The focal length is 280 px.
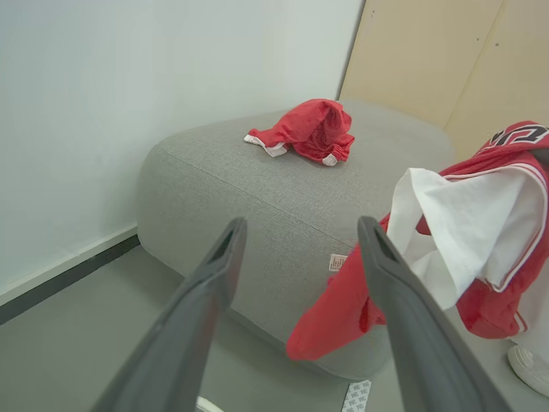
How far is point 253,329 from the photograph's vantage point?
20.80 inches

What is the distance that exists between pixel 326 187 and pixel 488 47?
4.085ft

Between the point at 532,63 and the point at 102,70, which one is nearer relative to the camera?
the point at 102,70

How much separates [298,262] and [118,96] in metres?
0.477

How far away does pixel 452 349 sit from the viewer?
6.1cm

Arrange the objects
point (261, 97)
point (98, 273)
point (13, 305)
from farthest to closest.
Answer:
point (261, 97) → point (98, 273) → point (13, 305)

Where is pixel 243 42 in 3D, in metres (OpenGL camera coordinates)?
(-0.085, 0.454, -0.792)

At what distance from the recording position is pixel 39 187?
0.507m

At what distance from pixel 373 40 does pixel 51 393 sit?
1683 mm

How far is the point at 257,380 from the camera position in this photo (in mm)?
514

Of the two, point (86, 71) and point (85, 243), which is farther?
point (85, 243)

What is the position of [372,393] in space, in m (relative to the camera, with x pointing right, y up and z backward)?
(0.197, -0.378, -0.520)

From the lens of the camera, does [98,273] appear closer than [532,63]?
Yes

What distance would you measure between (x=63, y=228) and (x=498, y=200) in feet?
2.295

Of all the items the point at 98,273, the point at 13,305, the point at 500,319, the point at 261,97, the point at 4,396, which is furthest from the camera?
the point at 261,97

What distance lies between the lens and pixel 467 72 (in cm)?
118.6

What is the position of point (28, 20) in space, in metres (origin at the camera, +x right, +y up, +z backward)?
(-0.348, 0.264, -0.408)

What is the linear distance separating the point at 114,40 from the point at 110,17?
3.5 cm

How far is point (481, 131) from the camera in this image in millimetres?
1220

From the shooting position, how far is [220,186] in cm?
47.7

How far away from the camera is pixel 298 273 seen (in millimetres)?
416

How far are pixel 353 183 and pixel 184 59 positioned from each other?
486 millimetres

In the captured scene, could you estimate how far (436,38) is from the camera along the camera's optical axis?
3.983 ft
